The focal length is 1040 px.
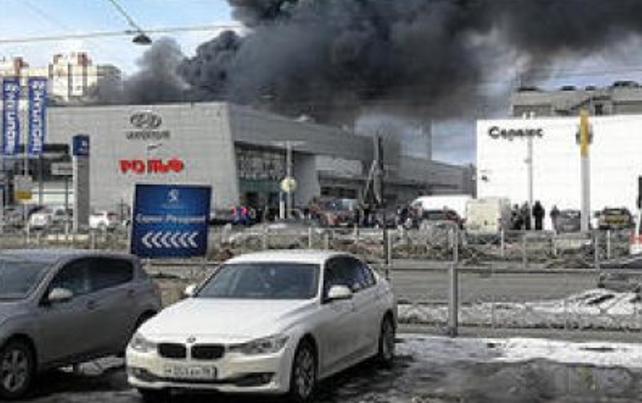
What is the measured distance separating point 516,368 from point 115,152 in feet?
215

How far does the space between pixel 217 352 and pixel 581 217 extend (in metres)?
44.1

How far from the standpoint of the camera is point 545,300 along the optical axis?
18.7 m

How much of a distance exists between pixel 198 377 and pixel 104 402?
115 cm

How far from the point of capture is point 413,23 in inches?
2190

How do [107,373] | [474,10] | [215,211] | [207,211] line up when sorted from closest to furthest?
[107,373], [207,211], [474,10], [215,211]

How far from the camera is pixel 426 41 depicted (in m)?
55.4

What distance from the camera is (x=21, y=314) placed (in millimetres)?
9738

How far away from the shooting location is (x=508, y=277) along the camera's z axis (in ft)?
79.0

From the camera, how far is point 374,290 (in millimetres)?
11499

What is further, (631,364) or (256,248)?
(256,248)

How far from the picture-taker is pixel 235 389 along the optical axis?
889 cm

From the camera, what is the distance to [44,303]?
1010 centimetres

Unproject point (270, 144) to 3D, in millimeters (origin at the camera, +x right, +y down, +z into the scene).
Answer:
(-3753, -4232, 77203)

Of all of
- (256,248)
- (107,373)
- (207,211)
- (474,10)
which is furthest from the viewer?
(474,10)

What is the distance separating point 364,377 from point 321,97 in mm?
58104

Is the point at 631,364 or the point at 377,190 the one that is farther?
the point at 377,190

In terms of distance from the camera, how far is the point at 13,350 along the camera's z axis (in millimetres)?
9627

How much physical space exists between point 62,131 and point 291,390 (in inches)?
2743

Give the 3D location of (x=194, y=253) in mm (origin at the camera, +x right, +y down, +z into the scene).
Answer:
(-2051, 840, 16787)

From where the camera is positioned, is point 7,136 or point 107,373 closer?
point 107,373

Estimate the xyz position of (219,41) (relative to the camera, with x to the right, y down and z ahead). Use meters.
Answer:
(-7.09, -11.14, 71.57)

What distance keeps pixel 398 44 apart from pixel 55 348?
47951 mm
